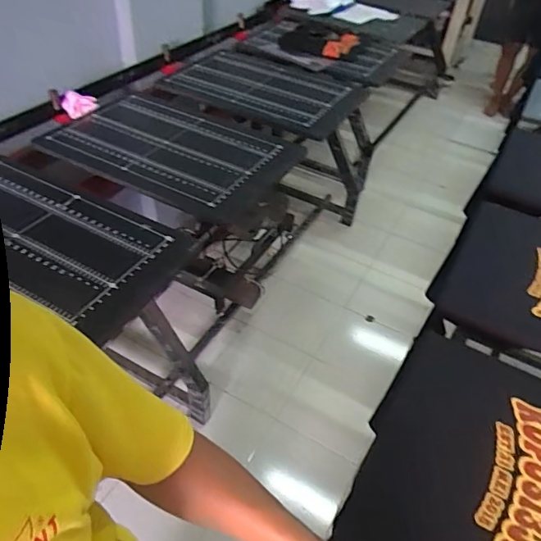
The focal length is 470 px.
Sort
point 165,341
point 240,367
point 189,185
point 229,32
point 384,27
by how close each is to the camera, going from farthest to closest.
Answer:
point 384,27, point 229,32, point 240,367, point 165,341, point 189,185

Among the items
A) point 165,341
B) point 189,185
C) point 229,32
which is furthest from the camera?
point 229,32

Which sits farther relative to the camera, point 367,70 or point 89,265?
point 367,70

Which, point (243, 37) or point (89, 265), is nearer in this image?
point (89, 265)

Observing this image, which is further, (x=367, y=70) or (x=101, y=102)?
(x=367, y=70)

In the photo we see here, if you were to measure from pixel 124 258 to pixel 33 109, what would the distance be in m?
0.682

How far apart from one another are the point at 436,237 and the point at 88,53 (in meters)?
1.720

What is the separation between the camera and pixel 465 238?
52.21 inches

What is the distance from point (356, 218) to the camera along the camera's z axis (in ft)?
8.247

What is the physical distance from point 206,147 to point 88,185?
1.061ft

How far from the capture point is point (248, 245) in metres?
1.870

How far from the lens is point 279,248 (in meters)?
2.101

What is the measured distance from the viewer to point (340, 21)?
221.0 cm

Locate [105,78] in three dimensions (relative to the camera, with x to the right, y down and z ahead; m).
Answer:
(-0.508, -0.591, 1.447)

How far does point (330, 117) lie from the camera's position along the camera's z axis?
131.9 cm

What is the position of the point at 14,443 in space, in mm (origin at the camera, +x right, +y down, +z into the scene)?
(-128, 86, 236)

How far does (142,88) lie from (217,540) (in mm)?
1347

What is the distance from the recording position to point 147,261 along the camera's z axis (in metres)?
0.906

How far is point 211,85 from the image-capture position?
1542 millimetres

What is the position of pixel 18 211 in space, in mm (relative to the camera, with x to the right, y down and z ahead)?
(-531, -125, 992)

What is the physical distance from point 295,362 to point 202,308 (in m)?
0.403

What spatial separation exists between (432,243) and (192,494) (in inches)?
80.76

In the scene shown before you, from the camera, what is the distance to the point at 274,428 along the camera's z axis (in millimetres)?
1595
